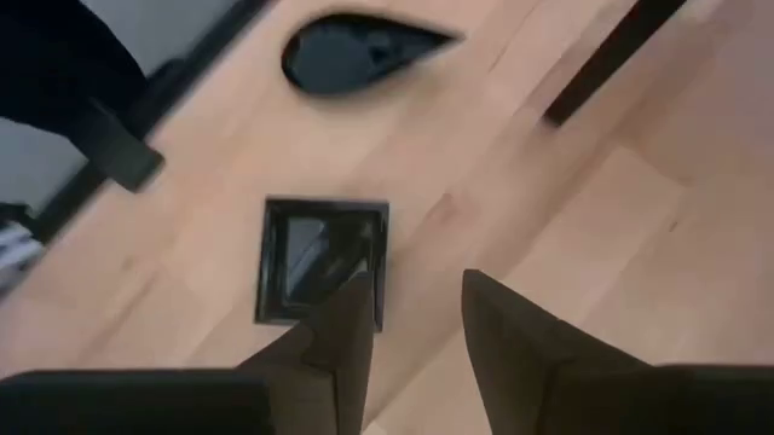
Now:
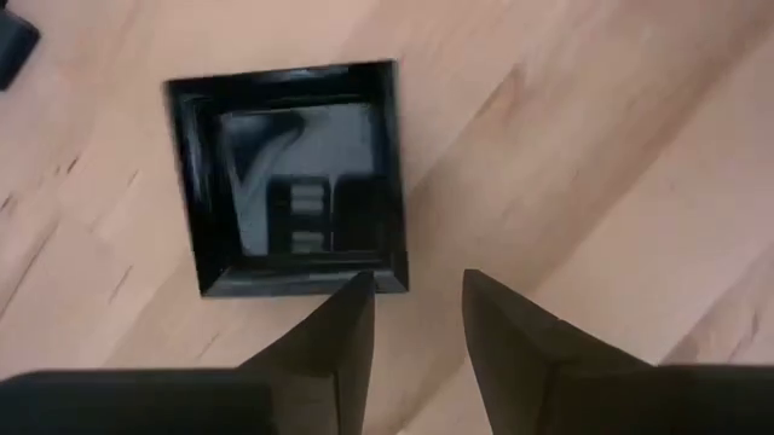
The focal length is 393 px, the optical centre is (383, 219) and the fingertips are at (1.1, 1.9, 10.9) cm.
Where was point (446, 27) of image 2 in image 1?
[408, 169]
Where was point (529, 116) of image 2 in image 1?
[455, 222]
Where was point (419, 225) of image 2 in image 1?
[391, 284]
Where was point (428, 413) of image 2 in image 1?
[394, 408]
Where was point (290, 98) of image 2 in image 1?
[328, 213]
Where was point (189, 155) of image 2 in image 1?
[266, 239]
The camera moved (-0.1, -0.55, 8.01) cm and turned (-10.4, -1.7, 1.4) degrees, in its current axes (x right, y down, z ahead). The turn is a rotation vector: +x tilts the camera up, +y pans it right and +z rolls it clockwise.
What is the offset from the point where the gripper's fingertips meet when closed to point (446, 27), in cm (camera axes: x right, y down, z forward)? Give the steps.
Same point in image 1: (408, 169)
Lens distortion: small
Without the rotation = (408, 169) rotated by (10.4, 1.7, -1.4) degrees = (419, 93)
Disparity in y = 93 - 27 = 66 px
Pixels from centre = 93 - 219 = -126 px
Depth = (focal length * move down - pixels from centre * move ahead) / disparity = (393 * (-0.55) - (-126) * 8.01) / 66 = (-216.15 - (-1009.26)) / 66 = 793.11 / 66 = 12.0 cm
Right of the camera = (x - centre x) * depth / focal length = (446 - 383) * 12.0 / 393 = 1.9 cm
Down from the camera = (y - centre y) * depth / focal length = (27 - 219) * 12.0 / 393 = -5.9 cm
From the fingertips = (right, down, depth) - fingertips = (1.9, -5.9, 12.0) - (1.1, 1.9, 10.9) = (0.8, -7.8, 1.1) cm
Between the fingers? no
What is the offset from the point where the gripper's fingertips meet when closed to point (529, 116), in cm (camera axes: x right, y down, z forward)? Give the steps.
Same point in image 1: (455, 222)
Lens distortion: small
Without the rotation = (455, 222) rotated by (10.4, 1.7, -1.4) degrees = (468, 148)
Disparity in x = 468 - 529 = -61 px
Pixels from centre = 468 - 383 = 85 px
Depth = (focal length * move right - pixels from centre * move ahead) / disparity = (393 * (-0.1) - 85 * 8.01) / (-61) = (-39.3 - 680.85) / (-61) = -720.15 / (-61) = 11.8 cm
Right of the camera = (x - centre x) * depth / focal length = (529 - 383) * 11.8 / 393 = 4.4 cm
Down from the camera = (y - centre y) * depth / focal length = (116 - 219) * 11.8 / 393 = -3.1 cm
From the fingertips = (right, down, depth) - fingertips = (4.4, -3.1, 11.8) - (1.1, 1.9, 10.9) = (3.3, -5.0, 0.9) cm
Between the fingers? no
